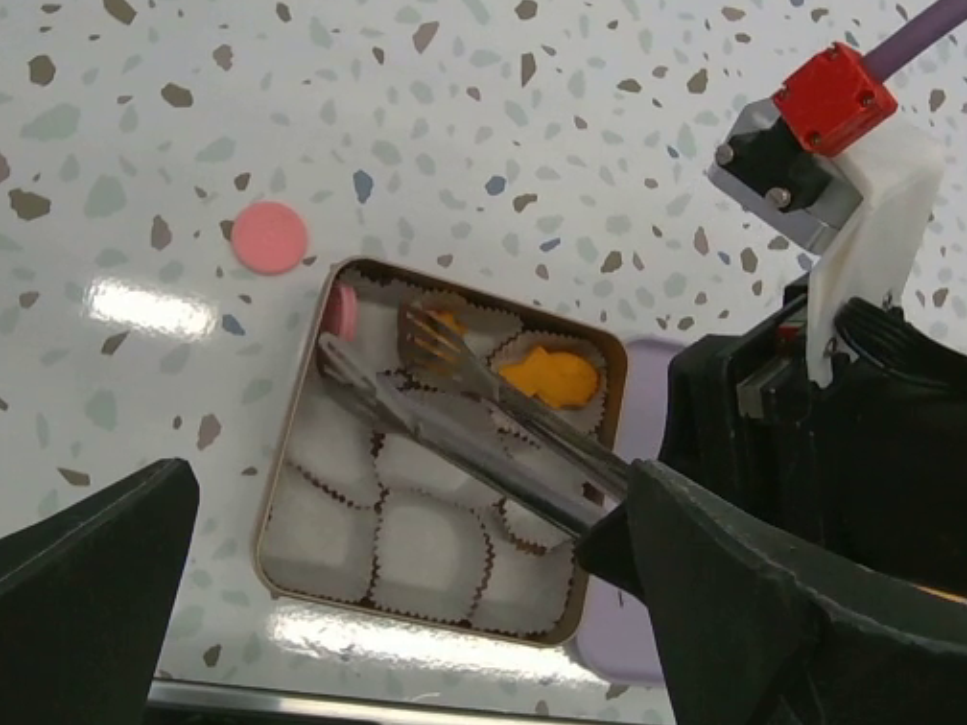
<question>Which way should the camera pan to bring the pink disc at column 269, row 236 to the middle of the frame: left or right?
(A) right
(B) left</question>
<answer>(B)</answer>
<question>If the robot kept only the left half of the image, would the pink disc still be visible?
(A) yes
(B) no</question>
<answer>(A)</answer>
